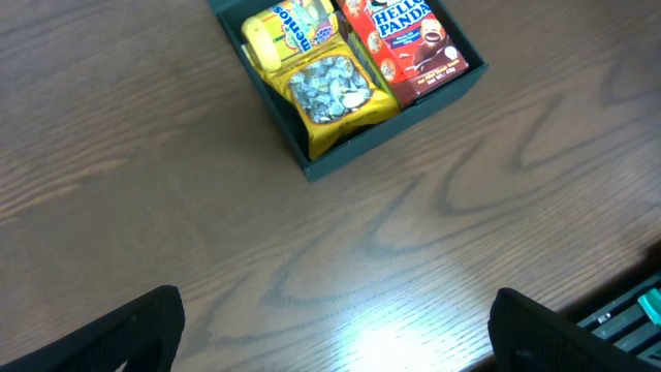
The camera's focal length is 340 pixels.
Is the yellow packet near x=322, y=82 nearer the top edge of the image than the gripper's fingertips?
Yes.
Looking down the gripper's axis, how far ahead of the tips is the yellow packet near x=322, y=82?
11.6 in.
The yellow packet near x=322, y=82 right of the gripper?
No.
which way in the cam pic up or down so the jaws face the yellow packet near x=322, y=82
Up.
